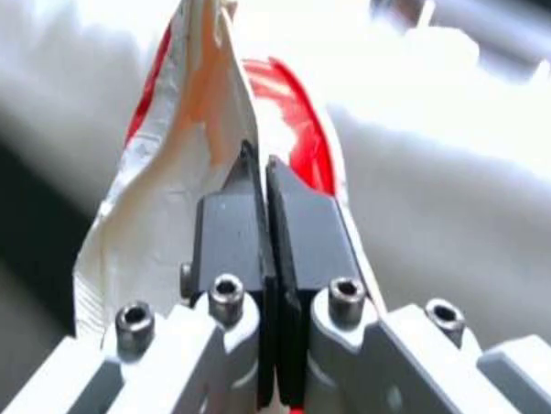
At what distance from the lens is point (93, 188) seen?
1.395 feet

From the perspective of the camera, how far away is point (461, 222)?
0.31 meters

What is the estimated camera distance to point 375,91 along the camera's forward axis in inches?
12.88

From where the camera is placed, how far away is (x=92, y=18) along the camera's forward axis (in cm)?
40.1

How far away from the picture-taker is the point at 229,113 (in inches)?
5.92

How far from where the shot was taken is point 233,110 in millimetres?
149

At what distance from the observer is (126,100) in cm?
38.7

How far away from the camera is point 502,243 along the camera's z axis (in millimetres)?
297

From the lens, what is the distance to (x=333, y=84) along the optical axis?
337 mm
